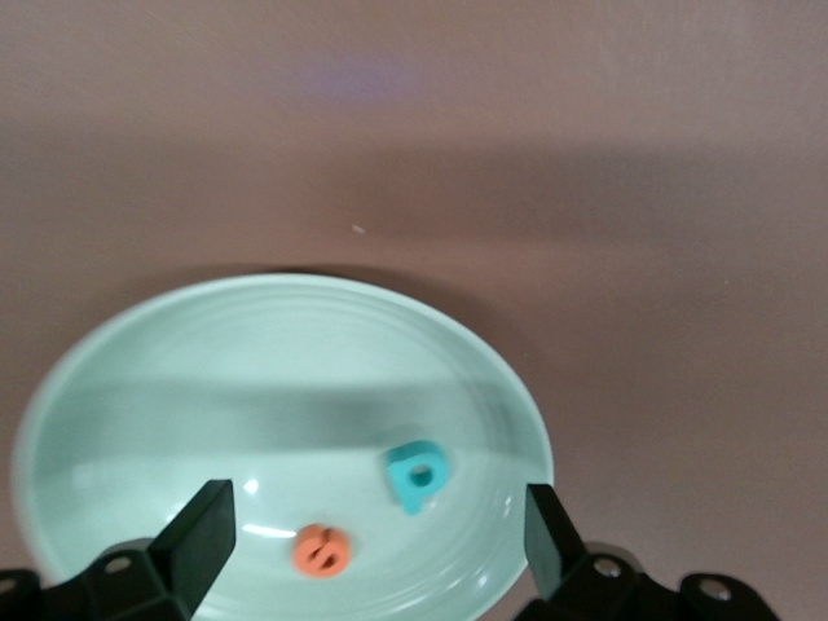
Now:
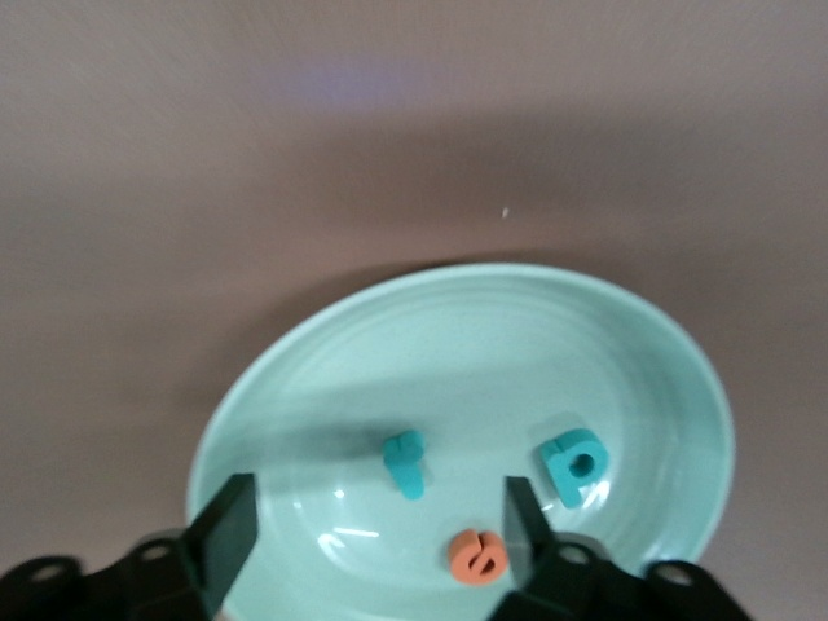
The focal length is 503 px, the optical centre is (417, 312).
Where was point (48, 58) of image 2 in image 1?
out of view
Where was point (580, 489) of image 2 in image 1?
[419, 498]
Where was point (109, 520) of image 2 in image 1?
out of view
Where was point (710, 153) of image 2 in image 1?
[558, 205]
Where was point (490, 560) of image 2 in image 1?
[331, 556]
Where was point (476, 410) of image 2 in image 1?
[326, 411]
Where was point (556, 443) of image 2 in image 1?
[400, 451]
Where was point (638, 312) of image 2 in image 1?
[467, 340]
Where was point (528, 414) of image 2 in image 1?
[375, 421]
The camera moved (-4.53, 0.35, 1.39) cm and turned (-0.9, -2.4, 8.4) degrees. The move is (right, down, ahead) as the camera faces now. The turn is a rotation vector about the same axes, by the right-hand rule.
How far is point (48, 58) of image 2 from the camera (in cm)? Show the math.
Same point in image 1: out of view, so can't triangulate
Estimated depth ~ 13.8 cm
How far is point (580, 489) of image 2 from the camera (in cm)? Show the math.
Same point in image 1: (419, 498)
Lens distortion: small
Without the rotation = (419, 498) rotated by (0.9, 2.4, -8.4) degrees = (466, 486)
Parallax in x = 466 - 580 = -114 px
Pixels from centre = 466 - 417 = 49 px
Depth = (focal length * move right - pixels from centre * move ahead) / parallax = (503 * (-4.53) - 49 * 1.39) / (-114) = (-2278.59 - 68.11) / (-114) = -2346.7 / (-114) = 20.6 cm
